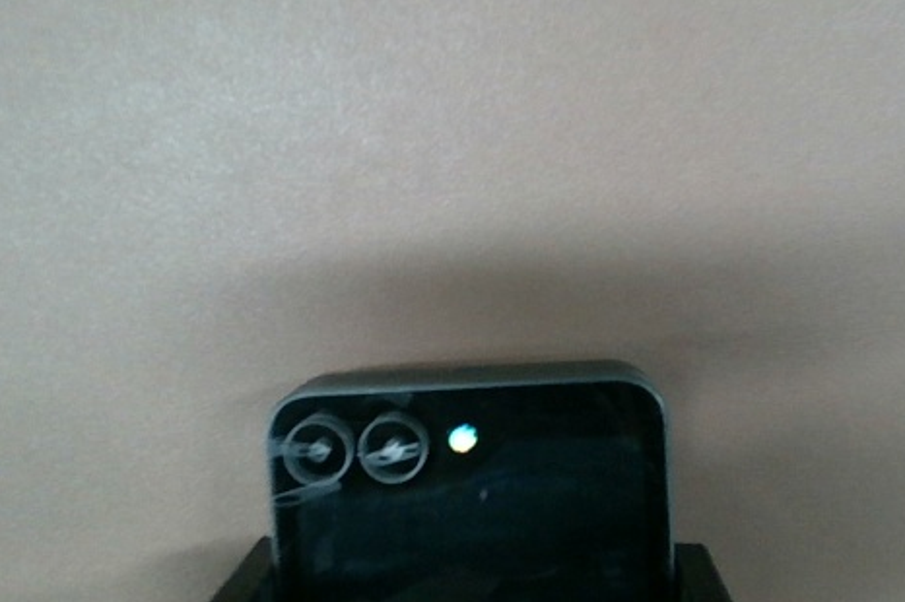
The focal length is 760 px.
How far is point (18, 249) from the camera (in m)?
0.15
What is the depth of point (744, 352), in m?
0.17
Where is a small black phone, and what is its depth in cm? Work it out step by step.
Pixel: (474, 517)
Opposite edges: (276, 562), (670, 549)
Size in the image = sqrt((670 - 276)**2 + (562 - 549)**2) = 394 px
Actual size ~ 7.1 cm
Distance = focal length * actual size / size in the image = 760 * 7.1 / 394 = 13.7 cm
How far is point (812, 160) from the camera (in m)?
0.16
